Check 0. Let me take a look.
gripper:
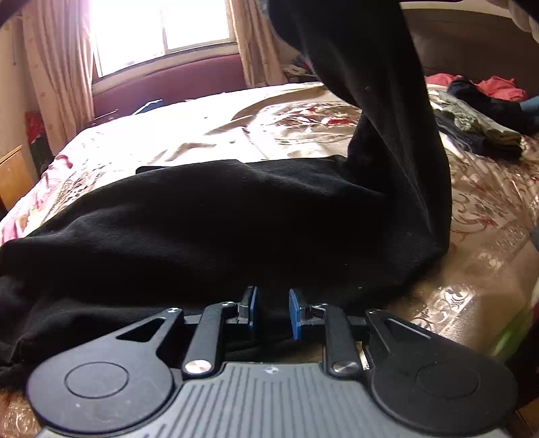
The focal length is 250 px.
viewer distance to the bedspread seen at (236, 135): 0.496 m
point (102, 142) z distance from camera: 0.725 m
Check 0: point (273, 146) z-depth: 0.417 m
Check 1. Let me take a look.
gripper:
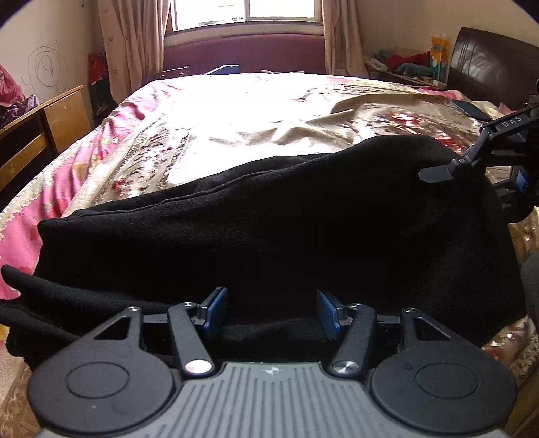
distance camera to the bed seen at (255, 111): 0.512 m
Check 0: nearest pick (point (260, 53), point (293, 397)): Point (293, 397)
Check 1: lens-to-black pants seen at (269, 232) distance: 0.160 m
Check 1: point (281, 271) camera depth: 0.156 m
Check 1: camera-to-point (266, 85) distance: 0.776 m
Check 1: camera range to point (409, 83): 1.366 m
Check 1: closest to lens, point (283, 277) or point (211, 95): Point (283, 277)
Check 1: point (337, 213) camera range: 0.156 m
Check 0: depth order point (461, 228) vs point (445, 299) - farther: Point (461, 228)
